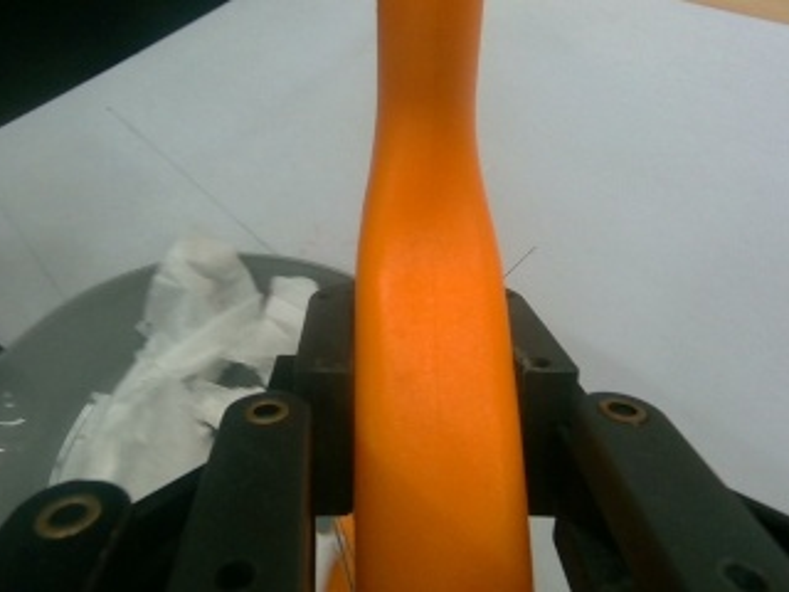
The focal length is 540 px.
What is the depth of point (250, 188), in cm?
29.6
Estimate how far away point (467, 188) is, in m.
0.09
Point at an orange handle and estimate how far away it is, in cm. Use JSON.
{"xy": [440, 469], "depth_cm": 7.0}
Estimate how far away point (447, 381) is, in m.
0.07
